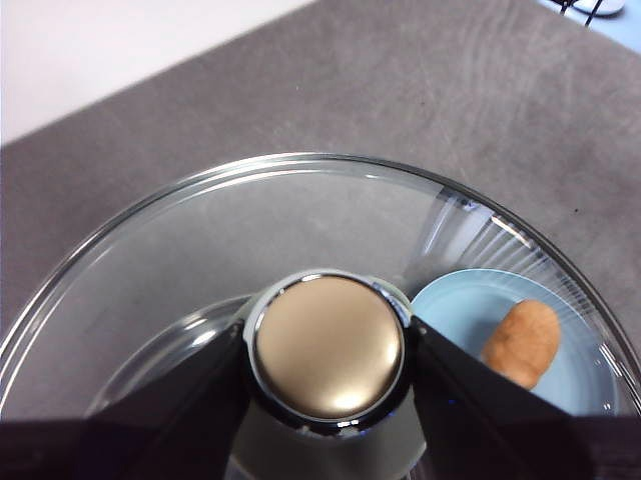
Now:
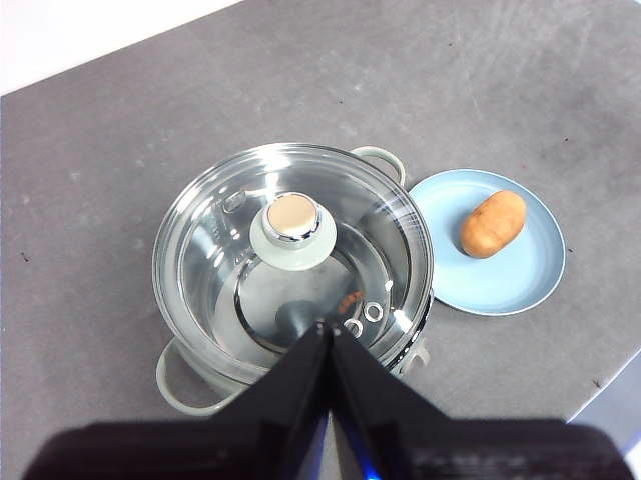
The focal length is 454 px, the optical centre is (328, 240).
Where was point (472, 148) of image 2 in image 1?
[470, 233]
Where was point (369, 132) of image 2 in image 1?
[344, 224]
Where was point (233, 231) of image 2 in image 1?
hidden
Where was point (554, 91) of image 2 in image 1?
[549, 151]
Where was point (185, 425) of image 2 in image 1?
on the gripper
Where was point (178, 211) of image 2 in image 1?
hidden
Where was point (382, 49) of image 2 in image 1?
[345, 115]
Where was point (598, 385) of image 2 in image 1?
out of view
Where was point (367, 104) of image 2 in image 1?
[336, 187]
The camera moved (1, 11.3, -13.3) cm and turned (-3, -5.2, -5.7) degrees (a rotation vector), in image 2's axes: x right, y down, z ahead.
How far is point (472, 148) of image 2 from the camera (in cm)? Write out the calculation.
Same point in image 1: (470, 233)
Lens distortion: small
Corrected for the turn = (470, 233) rotated by (3, 5.2, 5.7) degrees = (518, 225)
Shift in y = 225 - 148 = 77 px
Pixels from centre = 225 - 240 = -15 px
Depth = (focal length * move down - pixels from centre * move ahead) / shift = (454 * 11.3 - (-15) * (-13.3)) / 77 = (5130.2 - 199.5) / 77 = 4930.7 / 77 = 64.0 cm
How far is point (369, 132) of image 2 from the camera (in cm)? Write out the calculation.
Same point in image 1: (344, 224)
Lens distortion: small
Corrected for the turn = (344, 224) rotated by (3, 5.2, 5.7) degrees = (388, 204)
Shift in y = 204 - 132 = 72 px
Pixels from centre = 204 - 240 = -36 px
Depth = (focal length * move down - pixels from centre * move ahead) / shift = (454 * 11.3 - (-36) * (-13.3)) / 72 = (5130.2 - 478.8) / 72 = 4651.4 / 72 = 64.6 cm
